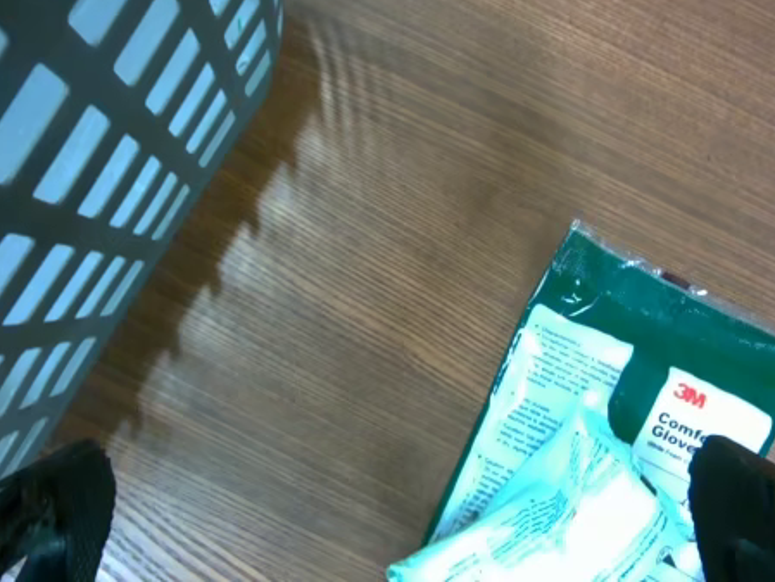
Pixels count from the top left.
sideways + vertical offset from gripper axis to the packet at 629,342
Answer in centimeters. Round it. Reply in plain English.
The alignment correction needed for the packet at 629,342 in the gripper's frame is 11 cm to the right and 8 cm down.
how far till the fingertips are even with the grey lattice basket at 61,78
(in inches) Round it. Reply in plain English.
The forward offset of the grey lattice basket at 61,78 from the gripper's fingertips along the approach axis is 2 in.
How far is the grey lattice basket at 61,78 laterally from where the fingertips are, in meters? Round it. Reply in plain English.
Measured sideways from the fingers, the position of the grey lattice basket at 61,78 is 0.07 m to the left.
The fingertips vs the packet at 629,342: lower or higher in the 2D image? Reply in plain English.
The fingertips are lower in the 2D image.
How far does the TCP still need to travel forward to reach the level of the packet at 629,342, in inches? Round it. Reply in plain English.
The gripper's remaining advance to be level with the packet at 629,342 is 6 in.
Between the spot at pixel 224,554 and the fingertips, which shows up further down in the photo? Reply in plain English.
In the photo, the spot at pixel 224,554 appears further down.
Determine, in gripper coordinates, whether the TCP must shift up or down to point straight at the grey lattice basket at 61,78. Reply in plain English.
In the gripper's own frame, pointing straight at the grey lattice basket at 61,78 requires the gripper to move up.
